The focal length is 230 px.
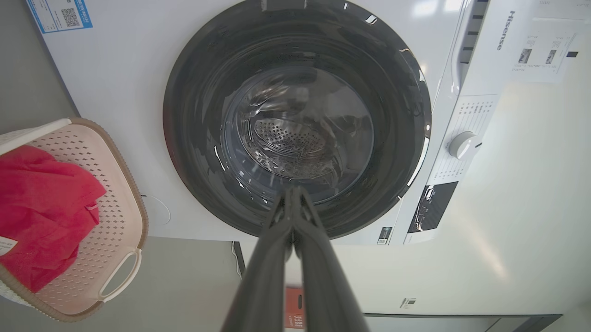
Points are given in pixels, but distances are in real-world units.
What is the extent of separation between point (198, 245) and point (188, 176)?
2.292 feet

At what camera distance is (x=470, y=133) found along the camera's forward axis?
0.416 metres

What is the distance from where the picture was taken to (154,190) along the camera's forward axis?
540 millimetres

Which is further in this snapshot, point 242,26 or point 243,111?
point 243,111

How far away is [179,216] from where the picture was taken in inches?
22.92

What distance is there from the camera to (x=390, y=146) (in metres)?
0.416

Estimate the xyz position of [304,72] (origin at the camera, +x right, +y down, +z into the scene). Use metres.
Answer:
(0.019, -0.150, 0.384)

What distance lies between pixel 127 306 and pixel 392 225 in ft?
2.469

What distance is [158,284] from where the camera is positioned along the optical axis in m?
0.742

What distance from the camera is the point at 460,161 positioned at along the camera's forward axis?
17.95 inches

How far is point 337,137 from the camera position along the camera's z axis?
1.509 feet

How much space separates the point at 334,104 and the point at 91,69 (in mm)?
457

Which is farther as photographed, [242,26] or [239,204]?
[239,204]

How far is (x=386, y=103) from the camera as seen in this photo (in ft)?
1.231

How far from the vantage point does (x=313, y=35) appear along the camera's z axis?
320mm

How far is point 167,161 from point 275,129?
249 millimetres

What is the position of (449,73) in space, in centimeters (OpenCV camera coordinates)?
(26.1, -14.6, 36.9)

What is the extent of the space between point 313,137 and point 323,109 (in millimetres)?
63

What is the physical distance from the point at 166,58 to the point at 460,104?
0.525m

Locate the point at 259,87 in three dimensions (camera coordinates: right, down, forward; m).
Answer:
(-0.062, -0.132, 0.411)

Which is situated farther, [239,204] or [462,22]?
[239,204]
